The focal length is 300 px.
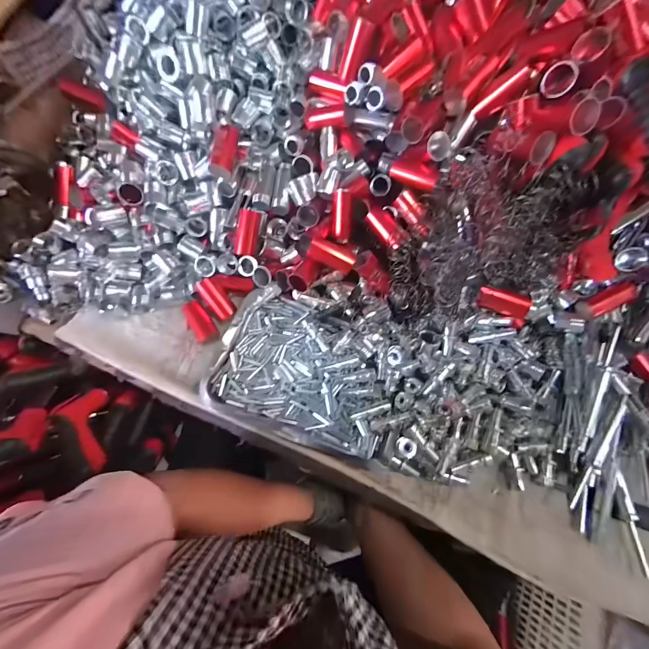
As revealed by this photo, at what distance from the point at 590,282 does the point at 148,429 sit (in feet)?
2.434

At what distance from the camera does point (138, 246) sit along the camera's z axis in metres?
0.428

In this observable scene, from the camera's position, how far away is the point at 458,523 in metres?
0.365

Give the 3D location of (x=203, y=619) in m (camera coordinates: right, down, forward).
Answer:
(-0.078, 0.191, 0.195)

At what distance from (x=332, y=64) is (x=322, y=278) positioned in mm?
302

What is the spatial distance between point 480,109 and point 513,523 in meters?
0.506

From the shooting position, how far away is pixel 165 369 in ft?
1.391

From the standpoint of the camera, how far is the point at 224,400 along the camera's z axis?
390mm

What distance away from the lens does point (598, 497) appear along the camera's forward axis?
36.8 cm

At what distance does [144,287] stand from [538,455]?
57.4 centimetres

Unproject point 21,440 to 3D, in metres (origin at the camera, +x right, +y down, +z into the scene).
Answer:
(-0.386, 0.148, 0.383)

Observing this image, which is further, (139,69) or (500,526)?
(139,69)

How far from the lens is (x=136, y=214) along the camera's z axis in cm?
41.5

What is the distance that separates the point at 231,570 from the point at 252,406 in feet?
0.571

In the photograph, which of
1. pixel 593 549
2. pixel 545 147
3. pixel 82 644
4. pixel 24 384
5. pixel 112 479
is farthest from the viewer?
pixel 24 384

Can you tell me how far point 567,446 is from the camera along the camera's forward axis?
0.369 metres

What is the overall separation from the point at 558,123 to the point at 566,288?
0.221 metres

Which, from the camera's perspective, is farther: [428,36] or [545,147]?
[428,36]

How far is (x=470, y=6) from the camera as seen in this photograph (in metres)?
0.365

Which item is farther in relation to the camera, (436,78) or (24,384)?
(24,384)

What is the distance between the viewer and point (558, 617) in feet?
2.214

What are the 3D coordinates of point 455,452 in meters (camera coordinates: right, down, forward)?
(0.158, 0.154, 0.363)

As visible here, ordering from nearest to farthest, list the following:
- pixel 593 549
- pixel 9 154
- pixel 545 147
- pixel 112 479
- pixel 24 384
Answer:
pixel 112 479, pixel 545 147, pixel 593 549, pixel 9 154, pixel 24 384
